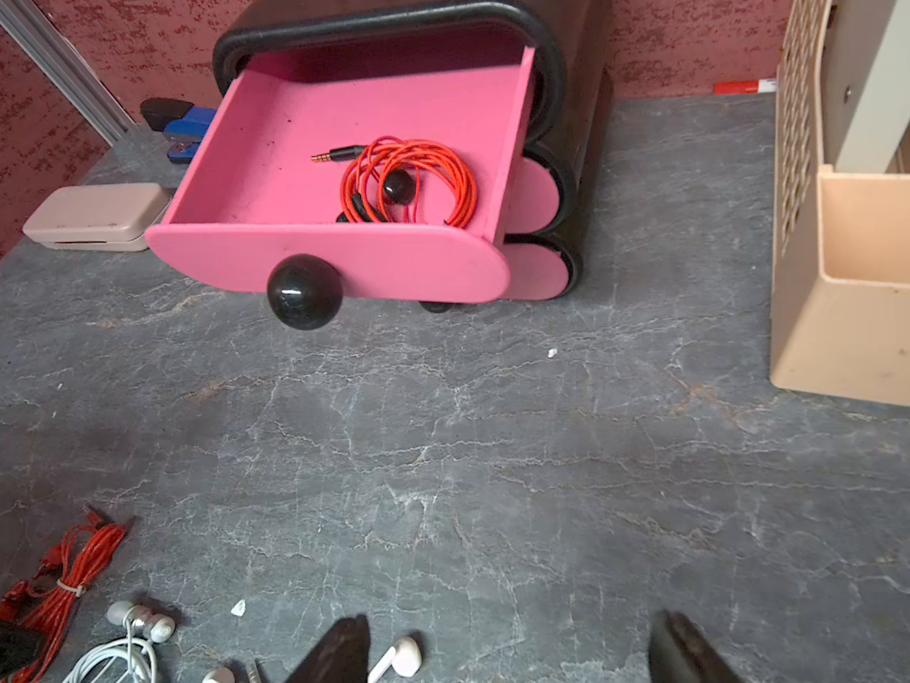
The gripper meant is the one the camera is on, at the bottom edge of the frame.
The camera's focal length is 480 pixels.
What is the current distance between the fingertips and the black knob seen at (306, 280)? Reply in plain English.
The distance separating the black knob seen at (306, 280) from the fingertips is 156 mm.
